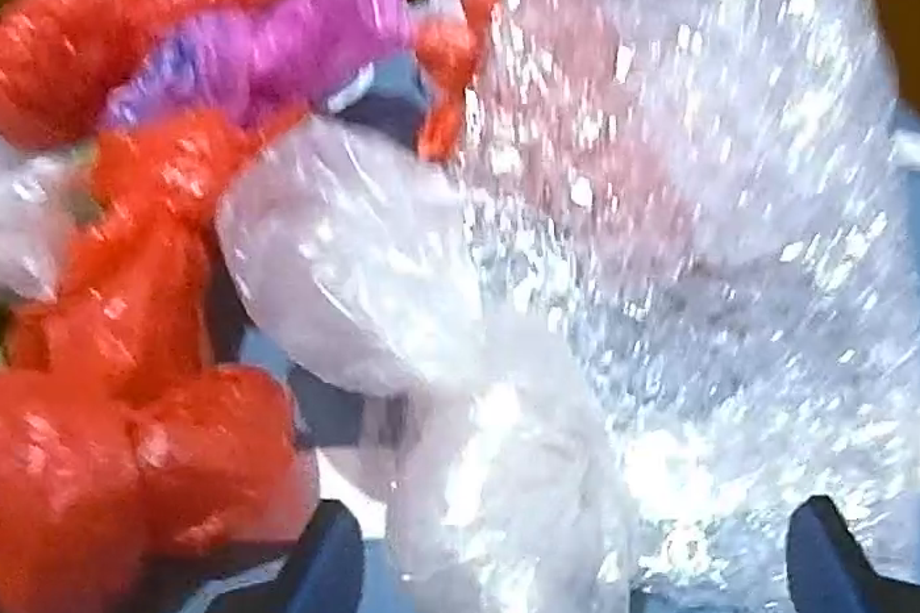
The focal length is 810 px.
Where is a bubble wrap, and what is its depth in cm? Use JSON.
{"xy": [682, 183], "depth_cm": 18.0}
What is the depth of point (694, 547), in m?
0.157
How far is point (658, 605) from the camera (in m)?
0.169
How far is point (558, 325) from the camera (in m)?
0.166
